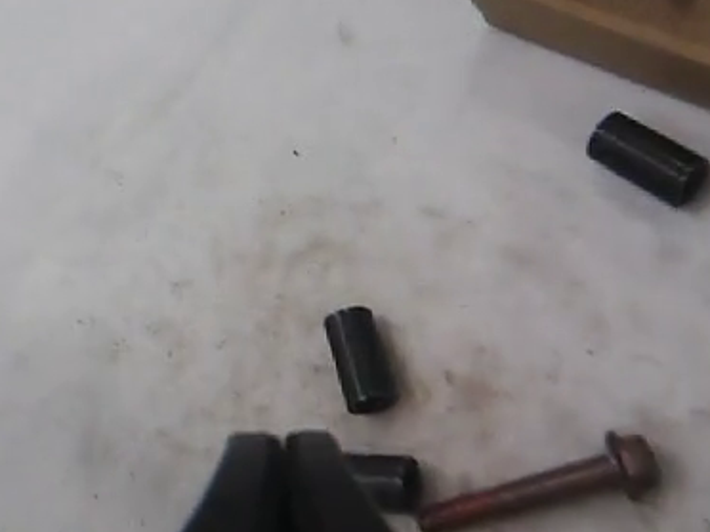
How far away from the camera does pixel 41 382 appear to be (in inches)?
15.53

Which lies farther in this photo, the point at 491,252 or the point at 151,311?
the point at 151,311

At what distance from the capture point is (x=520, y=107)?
34.5cm

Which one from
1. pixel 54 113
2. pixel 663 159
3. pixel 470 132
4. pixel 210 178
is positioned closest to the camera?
pixel 663 159

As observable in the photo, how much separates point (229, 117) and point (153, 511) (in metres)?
0.165

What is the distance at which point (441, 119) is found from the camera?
0.356 meters

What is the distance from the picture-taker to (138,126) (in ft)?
1.374

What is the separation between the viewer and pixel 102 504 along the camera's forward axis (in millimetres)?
362

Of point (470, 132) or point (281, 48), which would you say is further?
point (281, 48)

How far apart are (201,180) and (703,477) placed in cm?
22.2

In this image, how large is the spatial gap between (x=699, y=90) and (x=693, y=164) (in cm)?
2.6

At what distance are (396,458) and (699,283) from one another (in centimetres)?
11.0

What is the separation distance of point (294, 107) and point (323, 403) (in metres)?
0.126

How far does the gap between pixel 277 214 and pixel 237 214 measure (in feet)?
0.063

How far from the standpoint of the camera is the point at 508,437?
308 mm

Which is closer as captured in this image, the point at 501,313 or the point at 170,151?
the point at 501,313

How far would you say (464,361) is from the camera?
0.322 m

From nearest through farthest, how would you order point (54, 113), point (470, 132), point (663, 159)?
point (663, 159) < point (470, 132) < point (54, 113)

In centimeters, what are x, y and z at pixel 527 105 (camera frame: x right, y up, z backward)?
(6.2, 5.8, -34.4)

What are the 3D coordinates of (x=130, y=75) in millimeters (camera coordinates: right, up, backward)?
(-105, 90, -431)

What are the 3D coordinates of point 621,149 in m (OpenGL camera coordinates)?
(0.085, 0.038, -0.309)

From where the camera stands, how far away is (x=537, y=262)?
1.060 feet

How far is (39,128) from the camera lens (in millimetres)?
446
